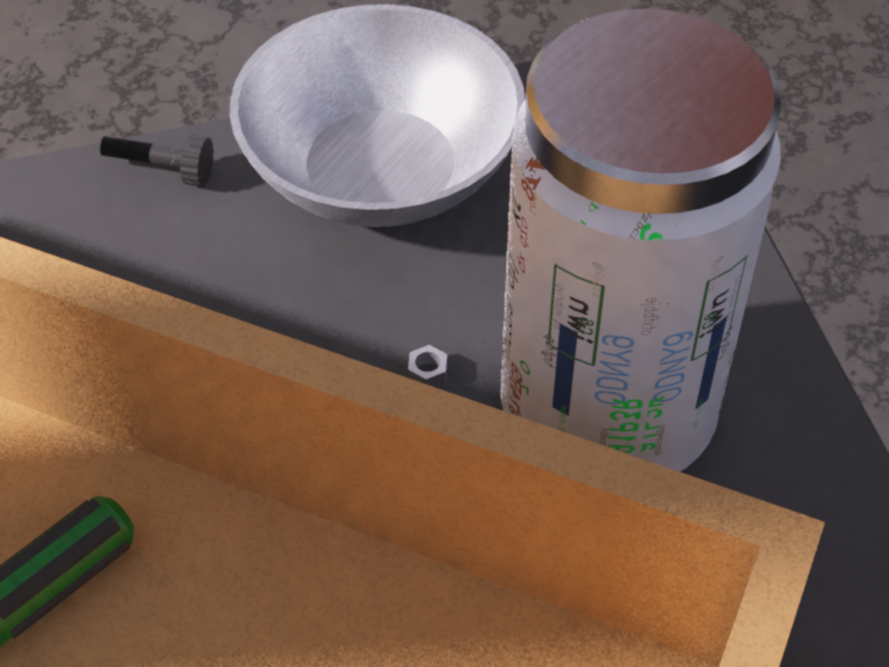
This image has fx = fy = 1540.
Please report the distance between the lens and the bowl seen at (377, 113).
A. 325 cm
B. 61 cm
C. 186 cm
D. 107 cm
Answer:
B. 61 cm
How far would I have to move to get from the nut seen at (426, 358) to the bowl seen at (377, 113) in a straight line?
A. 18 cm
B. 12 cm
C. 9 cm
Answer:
B. 12 cm
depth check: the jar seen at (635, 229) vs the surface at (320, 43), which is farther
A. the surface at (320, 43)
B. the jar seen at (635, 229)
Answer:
A. the surface at (320, 43)
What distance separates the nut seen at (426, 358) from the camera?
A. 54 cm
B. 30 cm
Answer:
A. 54 cm
